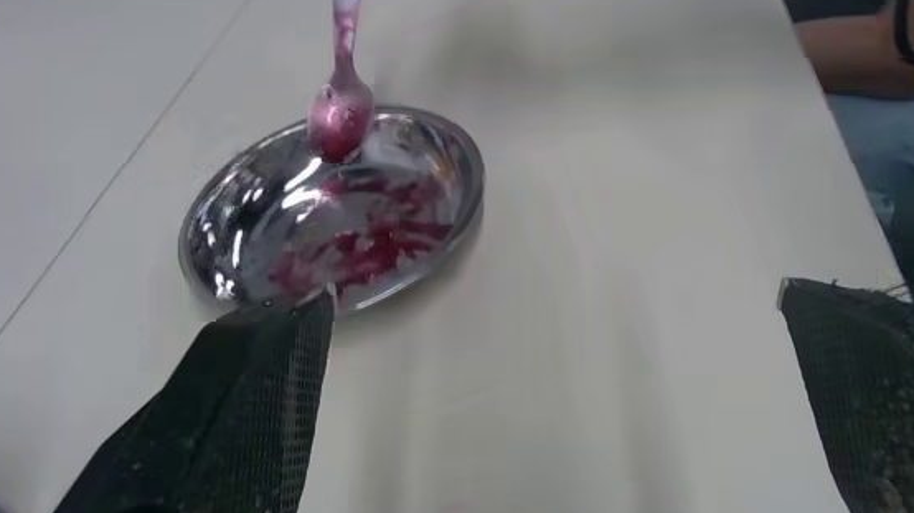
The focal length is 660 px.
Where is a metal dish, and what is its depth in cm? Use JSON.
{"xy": [284, 225], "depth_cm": 30.9}
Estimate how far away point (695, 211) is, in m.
0.29
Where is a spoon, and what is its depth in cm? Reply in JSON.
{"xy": [343, 109], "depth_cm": 31.1}
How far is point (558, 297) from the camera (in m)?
0.26
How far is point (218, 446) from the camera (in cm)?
6.3
